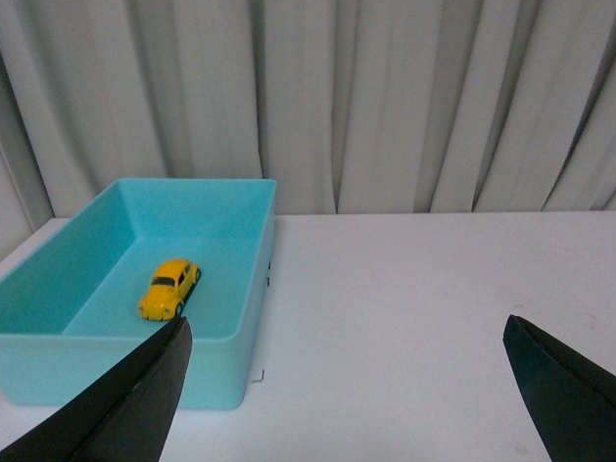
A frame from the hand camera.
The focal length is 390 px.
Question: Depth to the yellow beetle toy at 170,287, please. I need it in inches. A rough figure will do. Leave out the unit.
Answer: 18

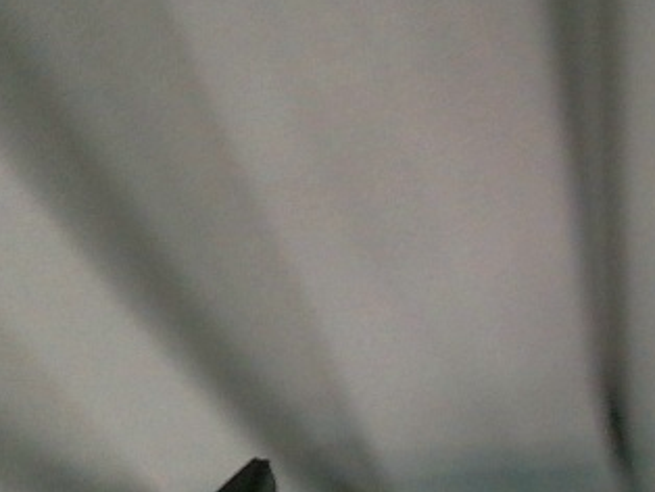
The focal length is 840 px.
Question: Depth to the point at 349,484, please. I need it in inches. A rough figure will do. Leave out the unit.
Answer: 16

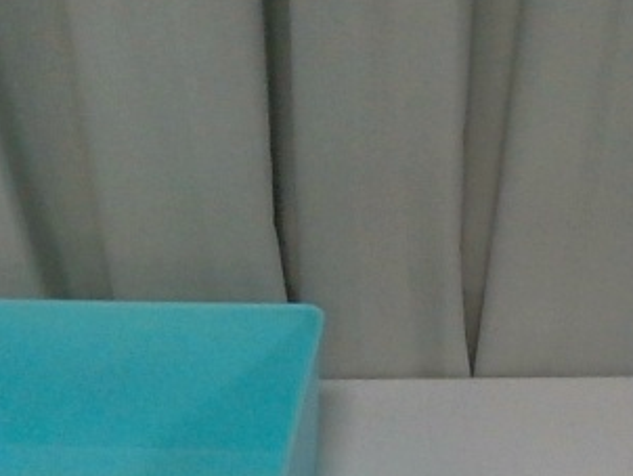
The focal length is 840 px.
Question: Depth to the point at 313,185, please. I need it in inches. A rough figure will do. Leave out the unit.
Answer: 20

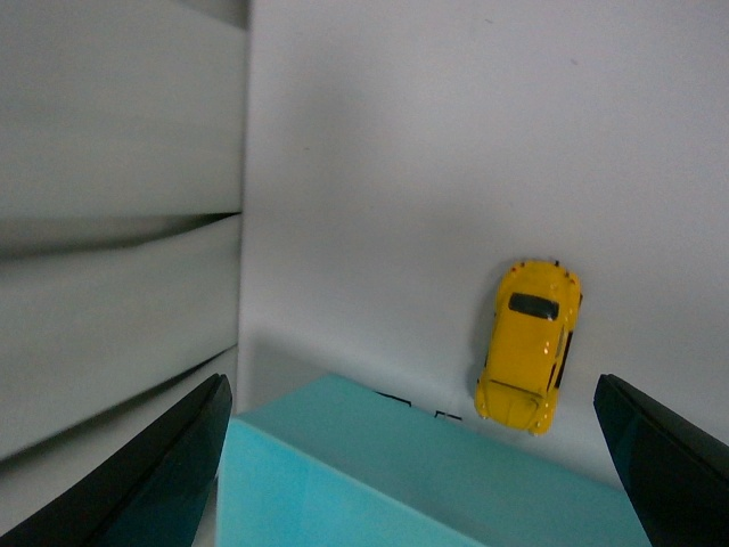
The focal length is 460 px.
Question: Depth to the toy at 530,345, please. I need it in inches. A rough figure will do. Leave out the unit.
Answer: 10

